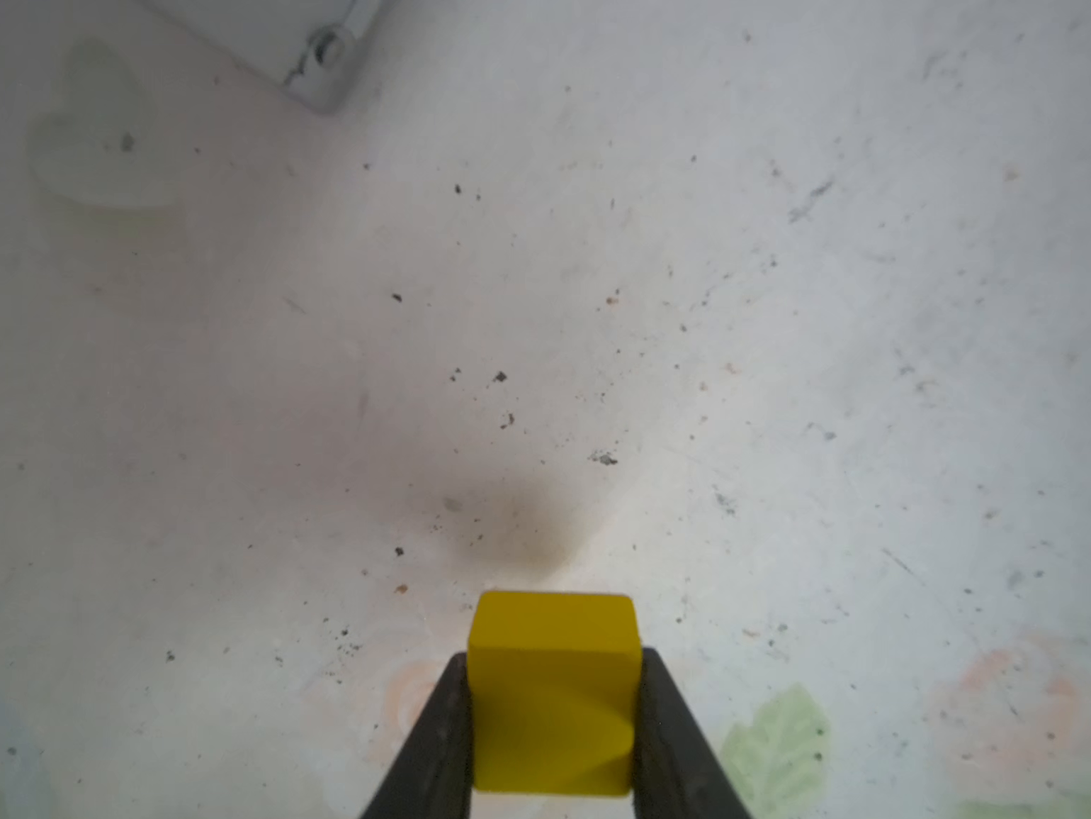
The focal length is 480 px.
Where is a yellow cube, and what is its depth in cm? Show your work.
Position in the image: (555, 648)
Edge pixels: (470, 690), (637, 696)
Size in the image = √((637 − 470)² + (696 − 690)²) = 167 px
True size ≈ 2.9 cm
Depth = focal length × true size / size in the image = 480 × 2.9 / 167 = 8.3 cm
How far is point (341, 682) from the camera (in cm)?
13.6
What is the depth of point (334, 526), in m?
0.12
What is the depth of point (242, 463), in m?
0.12
